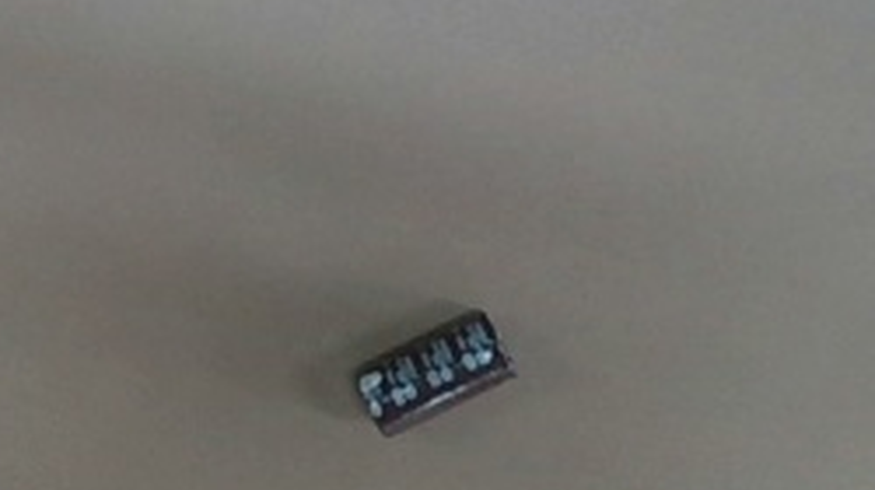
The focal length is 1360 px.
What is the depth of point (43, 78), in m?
0.574
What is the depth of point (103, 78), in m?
0.573
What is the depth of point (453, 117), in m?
0.570
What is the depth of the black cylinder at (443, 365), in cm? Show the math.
True size ≈ 6.4 cm
Opposite edges: (362, 407), (499, 338)
Size in pixels = √((499 − 362)² + (407 − 338)²) = 153 px
Depth = focal length × true size ÷ size in pixels = 1360 × 6.4 ÷ 153 = 56.9 cm
